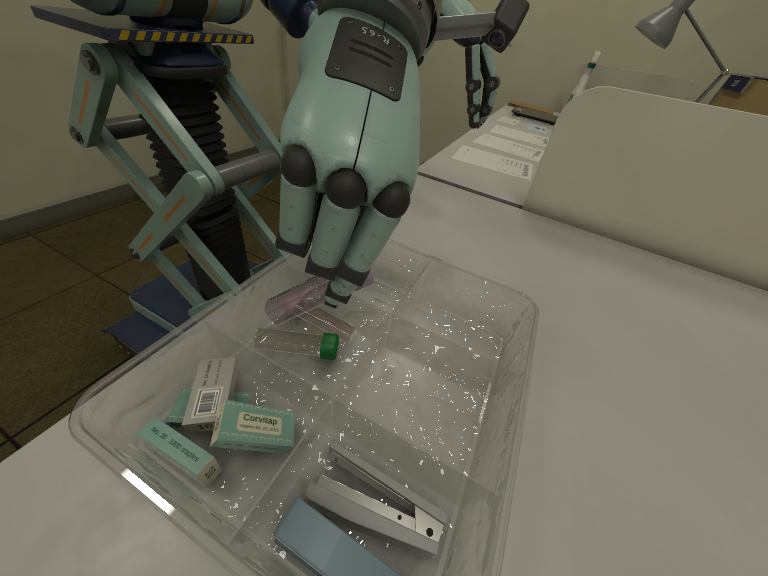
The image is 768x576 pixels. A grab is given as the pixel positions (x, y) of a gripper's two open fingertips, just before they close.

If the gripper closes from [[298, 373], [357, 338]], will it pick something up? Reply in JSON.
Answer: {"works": true}

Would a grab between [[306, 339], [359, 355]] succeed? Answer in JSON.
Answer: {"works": true}

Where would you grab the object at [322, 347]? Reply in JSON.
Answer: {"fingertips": [[310, 351], [348, 355]]}

